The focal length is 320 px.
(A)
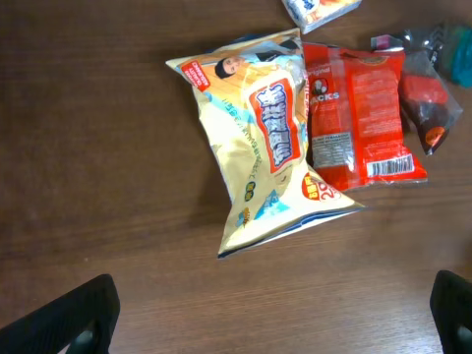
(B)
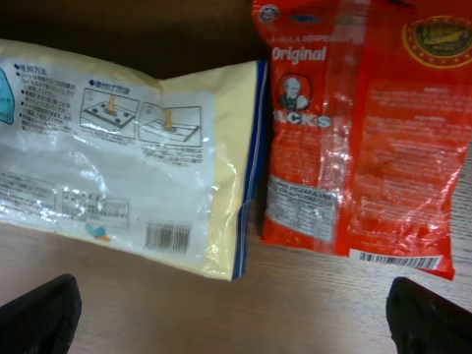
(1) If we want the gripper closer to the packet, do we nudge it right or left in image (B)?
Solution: Left.
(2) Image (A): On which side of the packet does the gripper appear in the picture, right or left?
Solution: Left.
